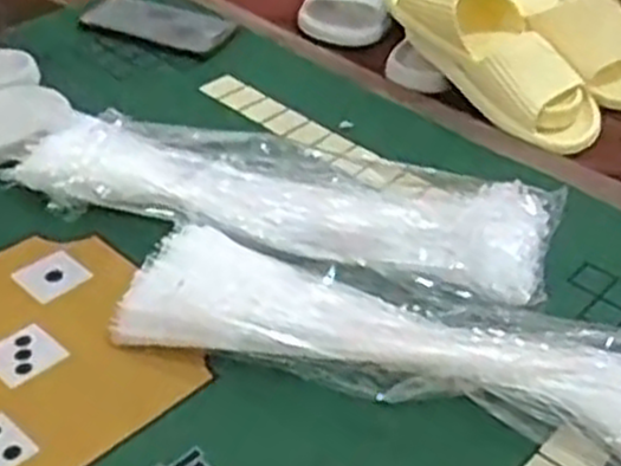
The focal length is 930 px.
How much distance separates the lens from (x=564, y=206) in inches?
29.87

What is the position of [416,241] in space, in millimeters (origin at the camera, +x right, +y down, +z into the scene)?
(84, 7, 728)

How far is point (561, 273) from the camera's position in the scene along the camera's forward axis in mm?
733

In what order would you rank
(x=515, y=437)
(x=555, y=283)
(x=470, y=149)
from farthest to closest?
(x=470, y=149)
(x=555, y=283)
(x=515, y=437)

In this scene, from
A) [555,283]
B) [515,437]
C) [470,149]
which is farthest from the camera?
[470,149]

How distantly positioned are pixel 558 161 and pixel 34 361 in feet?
1.578

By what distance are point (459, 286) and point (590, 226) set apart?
0.486 ft

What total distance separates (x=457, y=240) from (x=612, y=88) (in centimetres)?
34.8

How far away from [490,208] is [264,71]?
1.224 ft

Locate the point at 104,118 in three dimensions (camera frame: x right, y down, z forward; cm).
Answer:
(-18.1, -10.4, 86.0)

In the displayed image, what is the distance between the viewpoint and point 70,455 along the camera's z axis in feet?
2.044

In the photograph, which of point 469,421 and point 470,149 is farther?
point 470,149

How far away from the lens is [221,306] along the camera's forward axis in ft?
2.221

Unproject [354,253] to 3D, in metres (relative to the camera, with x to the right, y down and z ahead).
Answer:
(0.035, 0.016, 0.735)

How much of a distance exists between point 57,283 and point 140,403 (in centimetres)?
14.6

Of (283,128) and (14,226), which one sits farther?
(283,128)

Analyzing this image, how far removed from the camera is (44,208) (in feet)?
2.651

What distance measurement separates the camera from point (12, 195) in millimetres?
816

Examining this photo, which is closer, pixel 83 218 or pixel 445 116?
pixel 83 218

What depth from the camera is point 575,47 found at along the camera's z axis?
96.3cm

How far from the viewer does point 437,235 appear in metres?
0.727

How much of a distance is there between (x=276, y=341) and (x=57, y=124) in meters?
0.334

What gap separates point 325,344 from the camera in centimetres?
65.6
